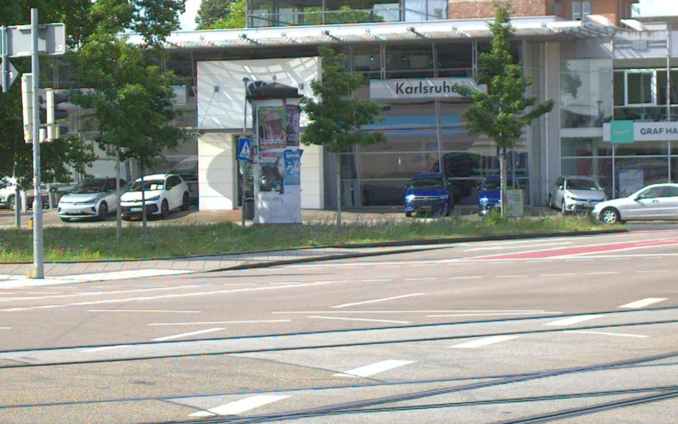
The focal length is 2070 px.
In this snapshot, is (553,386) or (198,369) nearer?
(553,386)

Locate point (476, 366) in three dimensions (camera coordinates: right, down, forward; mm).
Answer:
(1119, 1254, 16918)

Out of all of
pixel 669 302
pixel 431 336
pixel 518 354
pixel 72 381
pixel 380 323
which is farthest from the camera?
pixel 669 302

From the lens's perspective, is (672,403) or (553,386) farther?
(553,386)

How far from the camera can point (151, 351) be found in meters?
19.0

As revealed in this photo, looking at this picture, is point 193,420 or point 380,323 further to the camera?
point 380,323

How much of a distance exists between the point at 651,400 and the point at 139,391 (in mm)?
3698

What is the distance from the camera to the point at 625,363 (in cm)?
1718

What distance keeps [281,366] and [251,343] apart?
288cm

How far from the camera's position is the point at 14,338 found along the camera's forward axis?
20.4m

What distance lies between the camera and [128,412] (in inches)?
539

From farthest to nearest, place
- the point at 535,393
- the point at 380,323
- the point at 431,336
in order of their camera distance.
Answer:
the point at 380,323
the point at 431,336
the point at 535,393

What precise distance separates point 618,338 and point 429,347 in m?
2.03

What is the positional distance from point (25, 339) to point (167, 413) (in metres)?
7.01

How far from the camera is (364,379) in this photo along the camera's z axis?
52.1ft

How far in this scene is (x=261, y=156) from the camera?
231 feet

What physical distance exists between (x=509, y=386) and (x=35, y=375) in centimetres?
390

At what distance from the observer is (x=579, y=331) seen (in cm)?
2076

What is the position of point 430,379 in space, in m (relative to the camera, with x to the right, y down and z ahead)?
(0.70, 1.28, 15.93)

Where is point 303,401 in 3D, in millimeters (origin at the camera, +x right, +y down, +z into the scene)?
(-247, 1301, 14301)

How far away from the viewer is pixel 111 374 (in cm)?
1655

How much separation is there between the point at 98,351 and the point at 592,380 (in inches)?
213

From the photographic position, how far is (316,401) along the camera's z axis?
1433cm
